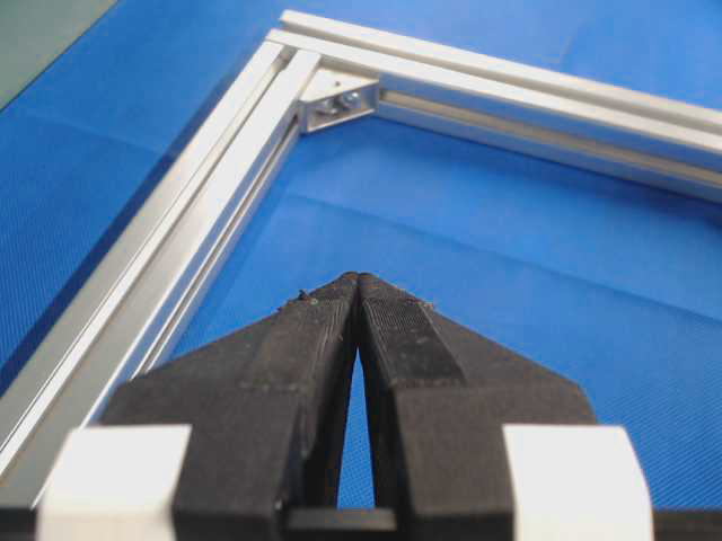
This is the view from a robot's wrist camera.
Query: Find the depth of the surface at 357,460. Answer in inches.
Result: 9.5 inches
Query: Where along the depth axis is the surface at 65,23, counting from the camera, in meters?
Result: 0.403 meters
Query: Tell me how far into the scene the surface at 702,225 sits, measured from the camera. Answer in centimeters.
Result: 32.1 centimeters
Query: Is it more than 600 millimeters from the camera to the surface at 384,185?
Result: no
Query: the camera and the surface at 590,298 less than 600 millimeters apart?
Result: yes
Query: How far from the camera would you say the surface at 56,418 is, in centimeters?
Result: 23.0 centimeters
